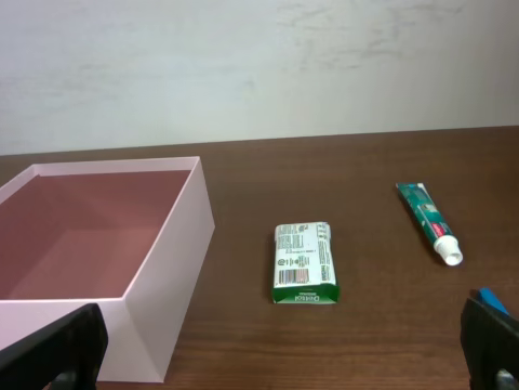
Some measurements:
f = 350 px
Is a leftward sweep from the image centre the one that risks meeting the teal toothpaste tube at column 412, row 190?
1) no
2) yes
1)
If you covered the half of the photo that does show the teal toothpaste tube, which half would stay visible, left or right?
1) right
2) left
2)
